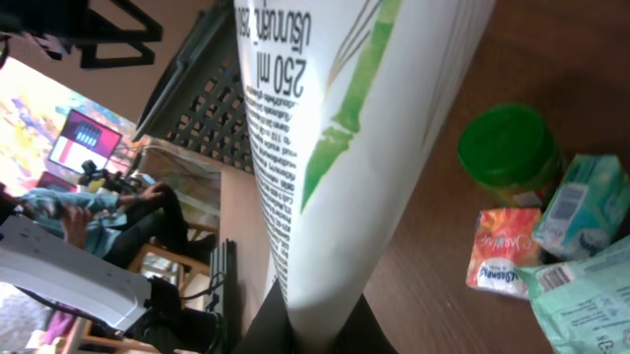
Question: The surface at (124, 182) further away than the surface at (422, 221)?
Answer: yes

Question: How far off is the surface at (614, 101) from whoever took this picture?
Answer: around 284 millimeters

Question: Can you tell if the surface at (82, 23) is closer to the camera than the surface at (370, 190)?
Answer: no

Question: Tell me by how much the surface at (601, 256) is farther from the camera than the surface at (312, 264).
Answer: around 140 millimeters

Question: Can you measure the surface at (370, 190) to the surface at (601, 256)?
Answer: around 235 millimeters

